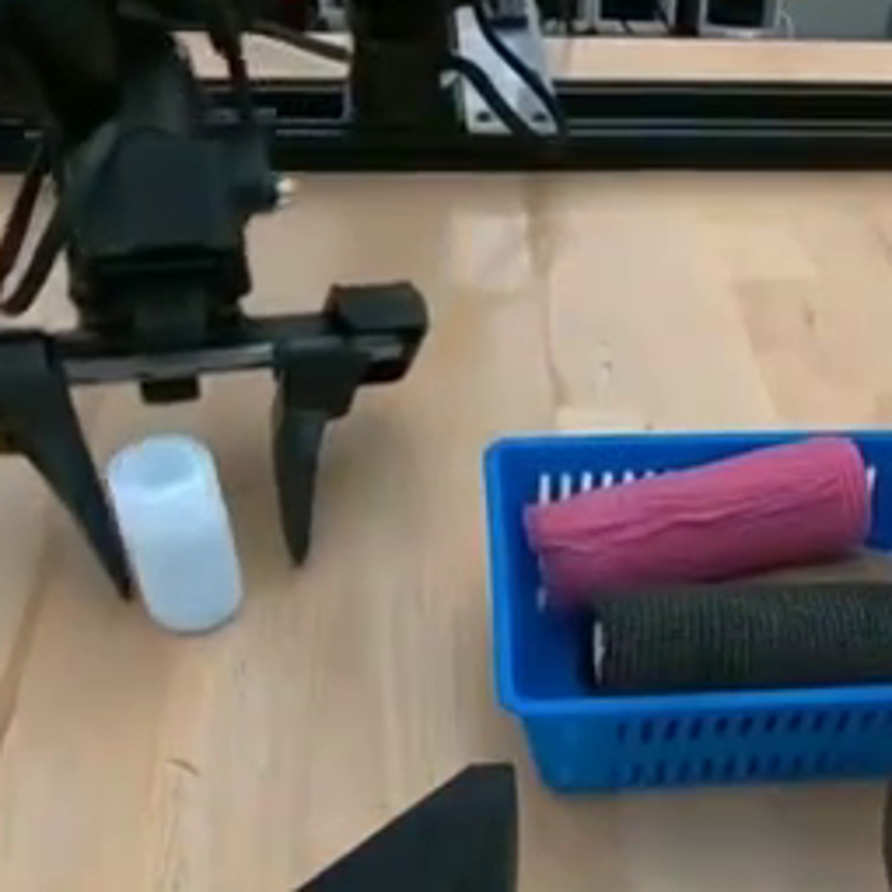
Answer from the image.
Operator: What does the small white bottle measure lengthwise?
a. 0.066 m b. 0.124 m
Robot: a
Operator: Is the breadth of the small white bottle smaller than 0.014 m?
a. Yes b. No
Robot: b
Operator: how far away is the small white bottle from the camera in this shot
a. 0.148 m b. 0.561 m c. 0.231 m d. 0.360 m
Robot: d
